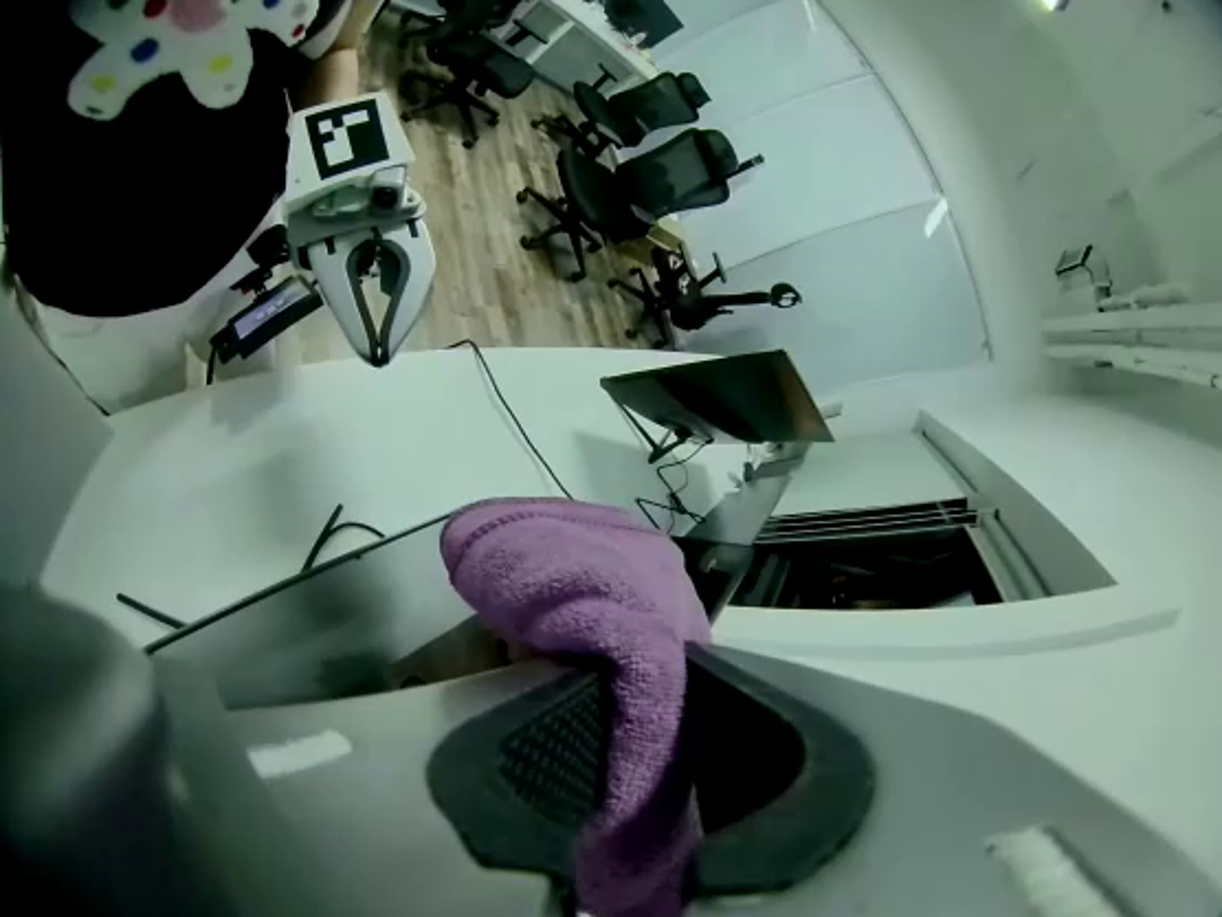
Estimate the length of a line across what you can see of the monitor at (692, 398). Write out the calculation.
Actual size ~ 39.6 cm
Endpoints: (617, 401), (810, 395)
Apparent size = sqrt((810 - 617)**2 + (401 - 395)**2) = 193 px
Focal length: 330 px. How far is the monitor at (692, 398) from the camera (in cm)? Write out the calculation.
Depth = focal length * actual size / apparent size = 330 * 39.6 / 193 = 67.7 cm
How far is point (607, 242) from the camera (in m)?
2.233
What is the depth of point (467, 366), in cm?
53.1
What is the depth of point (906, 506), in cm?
118.5
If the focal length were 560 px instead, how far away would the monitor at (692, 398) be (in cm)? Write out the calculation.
Depth = focal length * actual size / apparent size = 560 * 39.6 / 193 = 114.9 cm
